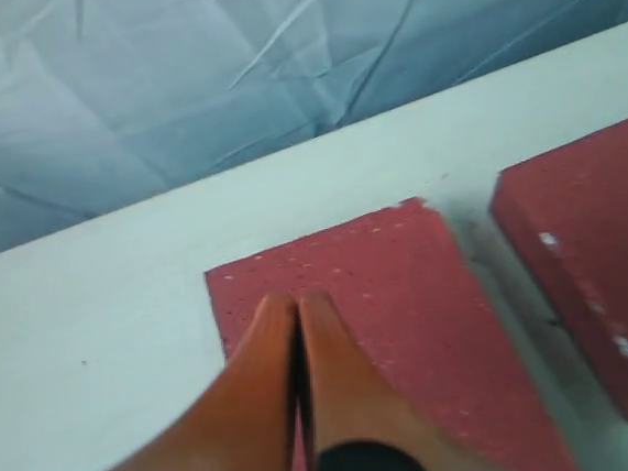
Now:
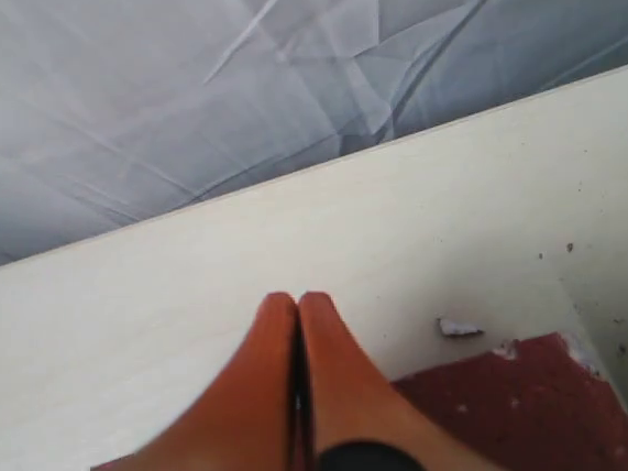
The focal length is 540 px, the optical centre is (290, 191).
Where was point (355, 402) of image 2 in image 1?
on the gripper
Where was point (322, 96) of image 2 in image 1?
[299, 101]
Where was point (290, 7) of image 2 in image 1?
[278, 48]
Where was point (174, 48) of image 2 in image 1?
[212, 72]
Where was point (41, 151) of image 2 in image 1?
[128, 135]
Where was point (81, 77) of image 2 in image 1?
[159, 89]
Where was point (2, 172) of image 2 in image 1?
[103, 148]
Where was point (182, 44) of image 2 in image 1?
[216, 69]
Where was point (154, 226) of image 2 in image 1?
[199, 175]
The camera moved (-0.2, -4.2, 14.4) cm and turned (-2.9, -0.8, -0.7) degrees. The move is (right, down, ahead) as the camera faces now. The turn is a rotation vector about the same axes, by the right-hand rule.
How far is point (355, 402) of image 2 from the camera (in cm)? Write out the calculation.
Same point in image 1: it moves with the camera, so can't triangulate
Estimated depth ≈ 7.5 cm
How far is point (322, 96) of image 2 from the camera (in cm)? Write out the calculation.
Same point in image 1: (299, 101)
Lens distortion: small
With the camera's turn undone = (299, 101) rotated by (2.9, 0.8, 0.7) degrees = (308, 73)
Disparity in y = 73 − 96 = -23 px
Pixels from centre = 73 − 191 = -118 px
Depth = (focal length × move down − pixels from centre × move ahead) ÷ disparity = (540 × (-4.2) − (-118) × 14.4) ÷ (-23) = (-2268 − (-1699.2)) ÷ (-23) = -568.8 ÷ (-23) = 24.7 cm
